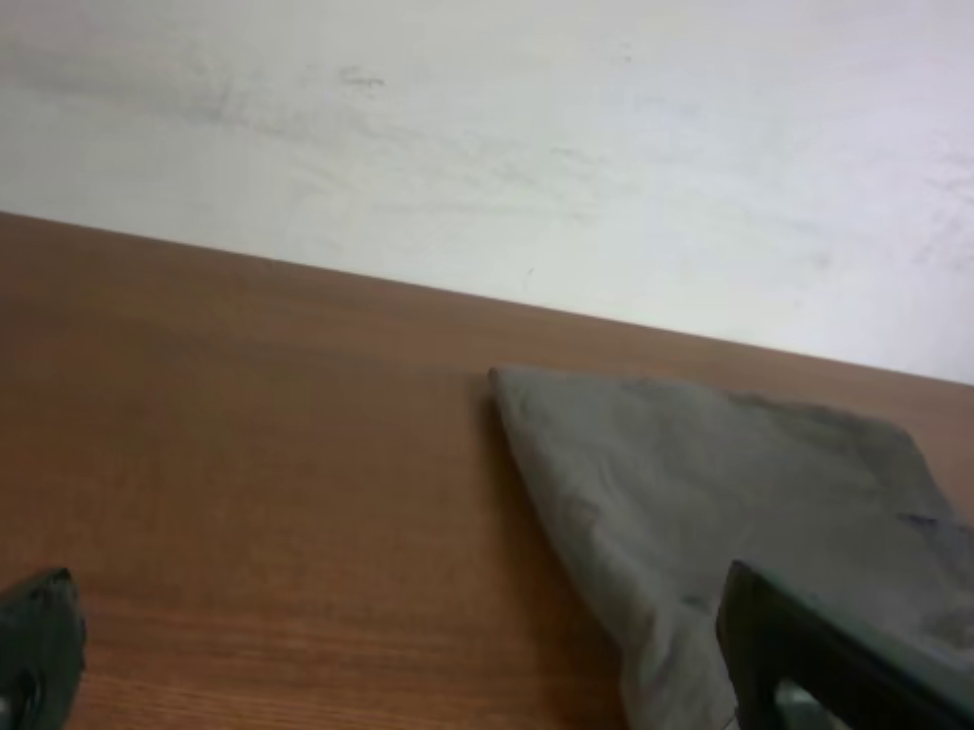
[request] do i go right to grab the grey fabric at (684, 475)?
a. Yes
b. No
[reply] a.
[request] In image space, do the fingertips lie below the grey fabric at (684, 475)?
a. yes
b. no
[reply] a.
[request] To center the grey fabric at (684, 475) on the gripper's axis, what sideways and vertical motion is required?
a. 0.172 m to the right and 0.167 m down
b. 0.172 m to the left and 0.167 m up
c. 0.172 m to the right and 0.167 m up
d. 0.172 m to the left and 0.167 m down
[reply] a.
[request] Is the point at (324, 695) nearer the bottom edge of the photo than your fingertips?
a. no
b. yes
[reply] b.
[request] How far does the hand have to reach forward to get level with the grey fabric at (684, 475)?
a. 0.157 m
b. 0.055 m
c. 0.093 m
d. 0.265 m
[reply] d.
